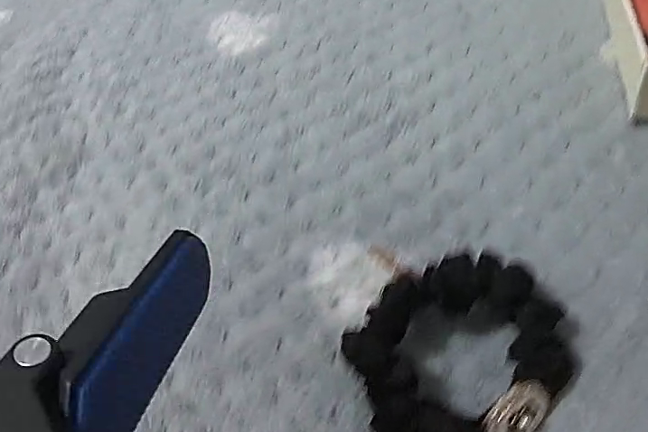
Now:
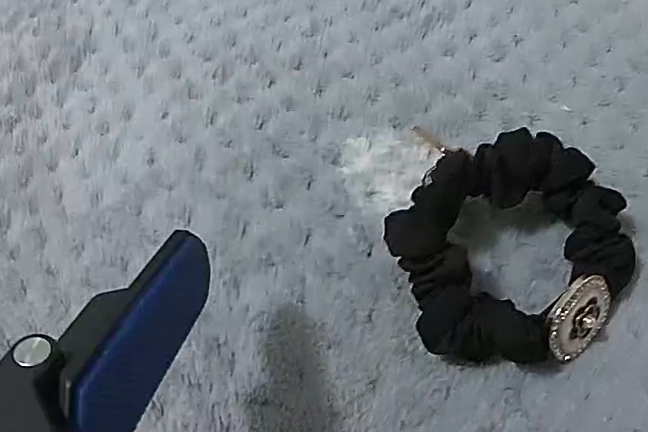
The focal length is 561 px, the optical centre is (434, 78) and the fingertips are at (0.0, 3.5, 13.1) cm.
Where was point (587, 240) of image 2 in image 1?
[526, 350]
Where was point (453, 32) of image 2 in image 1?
[415, 138]
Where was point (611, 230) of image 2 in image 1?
[549, 340]
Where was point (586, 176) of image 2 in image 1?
[527, 292]
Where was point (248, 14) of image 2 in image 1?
[227, 123]
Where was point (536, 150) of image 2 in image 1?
[477, 273]
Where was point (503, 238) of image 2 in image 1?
[454, 340]
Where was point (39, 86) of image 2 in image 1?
[41, 191]
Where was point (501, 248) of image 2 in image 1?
[452, 351]
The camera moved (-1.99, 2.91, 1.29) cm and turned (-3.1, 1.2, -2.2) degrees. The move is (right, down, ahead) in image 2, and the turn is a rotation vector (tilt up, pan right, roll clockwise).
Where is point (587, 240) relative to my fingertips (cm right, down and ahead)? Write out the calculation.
Match in image 1: (526, 350)
Lens distortion: large, but it has little effect on this depth
Without the rotation = (526, 350) rotated by (3.1, -1.2, 2.2) degrees = (502, 316)
Parallax in x = 502 - 587 = -85 px
Pixels from centre = 502 - 434 = 68 px
Depth = (focal length * move right - pixels from centre * move ahead) / parallax = (561 * (-1.99) - 68 * 1.29) / (-85) = (-1116.39 - 87.72) / (-85) = -1204.11 / (-85) = 14.2 cm
Right of the camera: about 4.1 cm
Down from the camera: about 4.4 cm
From the fingertips = (right, down, depth) - fingertips = (4.1, 4.4, 14.2) - (0.0, 3.5, 13.1) = (4.1, 0.9, 1.1) cm
Is that point where the fingertips would close? maybe
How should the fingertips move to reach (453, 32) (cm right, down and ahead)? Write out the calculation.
Match in image 1: (415, 138)
Lens distortion: small
Without the rotation = (415, 138) rotated by (3.1, -1.2, 2.2) degrees = (402, 107)
Parallax in y = 107 - 32 = 75 px
Pixels from centre = 107 - 78 = 29 px
Depth = (focal length * move down - pixels from centre * move ahead) / parallax = (561 * 2.91 - 29 * 1.29) / 75 = (1632.51 - 37.41) / 75 = 1595.1 / 75 = 21.3 cm
Right of the camera = (x - centre x) * depth / focal length = (453 - 434) * 21.3 / 561 = 0.7 cm
Down from the camera = (y - centre y) * depth / focal length = (32 - 78) * 21.3 / 561 = -1.7 cm
From the fingertips = (right, down, depth) - fingertips = (0.7, -1.7, 21.3) - (0.0, 3.5, 13.1) = (0.7, -5.2, 8.2) cm
Is that point where the fingertips would close? no
